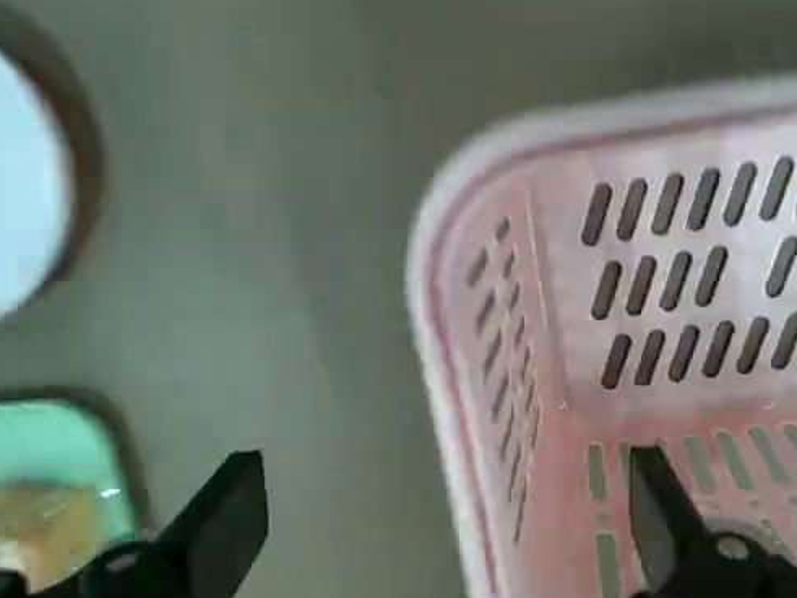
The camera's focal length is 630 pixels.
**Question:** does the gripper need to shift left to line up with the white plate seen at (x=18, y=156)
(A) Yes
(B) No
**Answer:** A

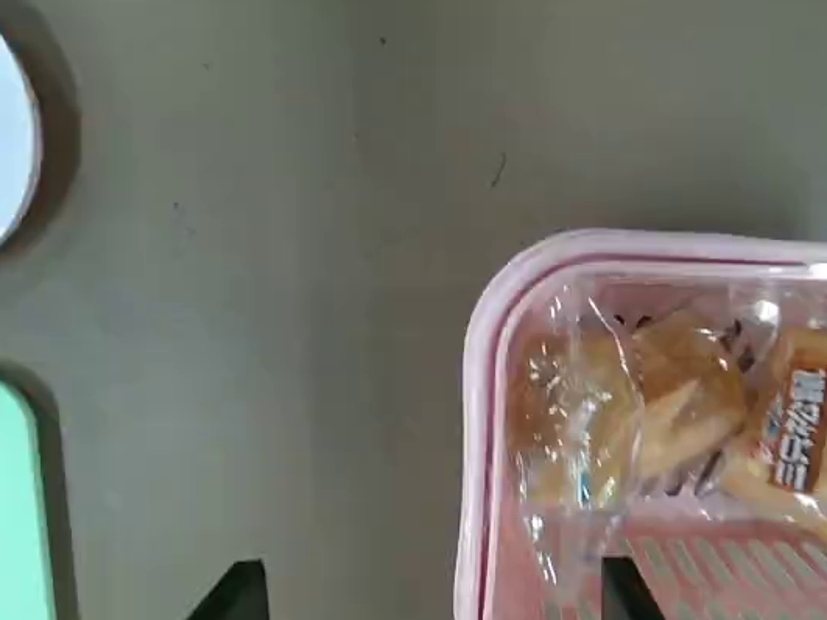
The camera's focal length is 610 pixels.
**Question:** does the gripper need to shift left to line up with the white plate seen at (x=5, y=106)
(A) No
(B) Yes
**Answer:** B

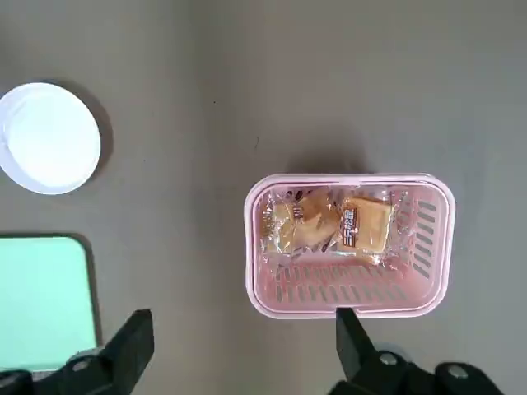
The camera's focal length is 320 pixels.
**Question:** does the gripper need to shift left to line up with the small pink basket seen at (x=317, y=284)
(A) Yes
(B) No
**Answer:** B

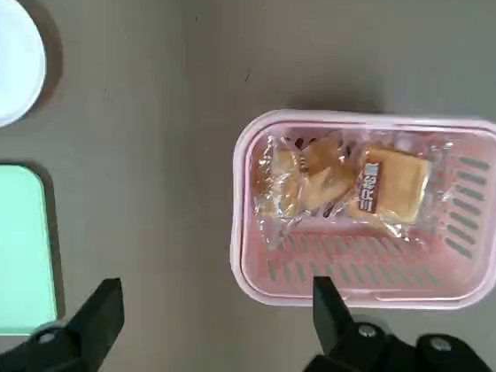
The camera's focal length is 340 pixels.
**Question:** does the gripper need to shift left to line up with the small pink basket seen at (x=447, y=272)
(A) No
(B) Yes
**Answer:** A

